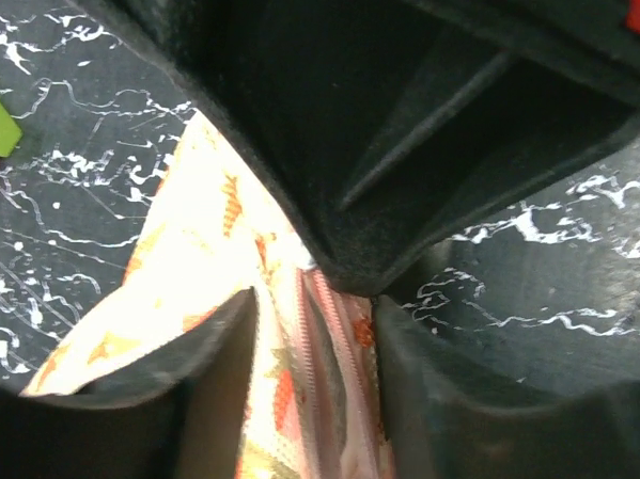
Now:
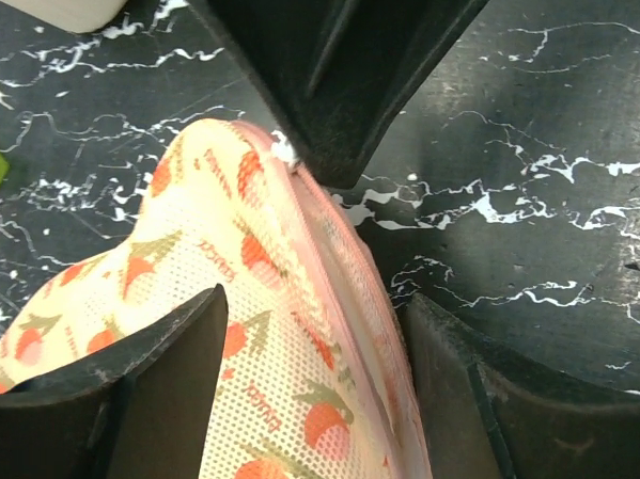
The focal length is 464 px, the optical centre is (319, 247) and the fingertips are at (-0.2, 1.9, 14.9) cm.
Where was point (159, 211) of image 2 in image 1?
[178, 198]
